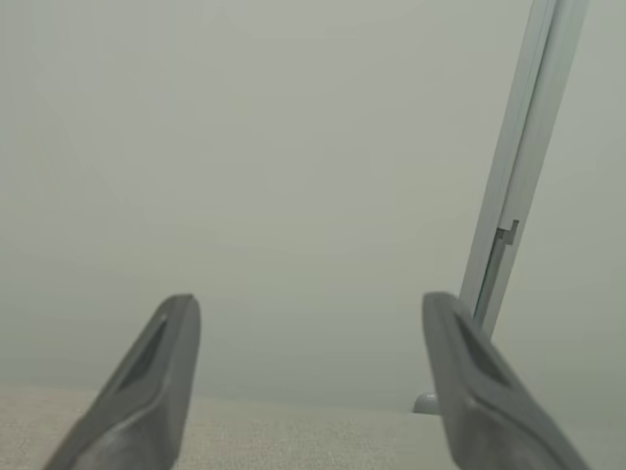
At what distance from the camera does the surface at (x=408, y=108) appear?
68.5 cm

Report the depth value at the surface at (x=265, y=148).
67.7 cm

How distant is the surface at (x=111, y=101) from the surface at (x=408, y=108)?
34.2 cm

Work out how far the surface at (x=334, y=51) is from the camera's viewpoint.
65.7 cm

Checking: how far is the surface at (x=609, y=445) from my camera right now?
48.4 cm

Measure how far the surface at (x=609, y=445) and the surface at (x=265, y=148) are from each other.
47.4 cm

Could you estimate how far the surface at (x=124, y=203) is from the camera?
67.3 cm

